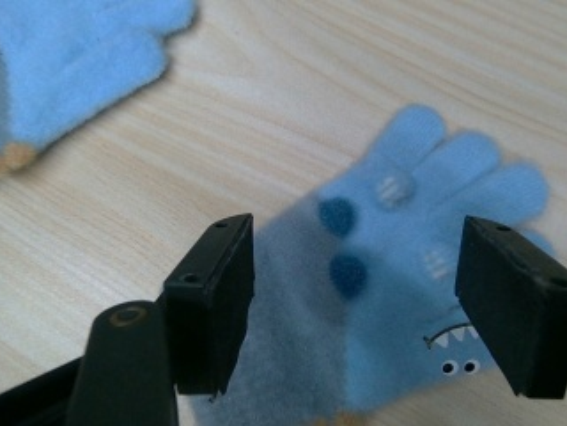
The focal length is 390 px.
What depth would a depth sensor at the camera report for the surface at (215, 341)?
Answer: 2.7 in
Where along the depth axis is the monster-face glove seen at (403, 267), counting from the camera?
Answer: 4.7 in
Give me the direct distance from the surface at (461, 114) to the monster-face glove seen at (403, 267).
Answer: 2.5 in
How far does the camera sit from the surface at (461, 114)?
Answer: 5.4 in
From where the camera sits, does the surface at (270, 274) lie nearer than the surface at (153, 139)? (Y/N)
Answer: Y
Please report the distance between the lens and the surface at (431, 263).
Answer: 4.6 in
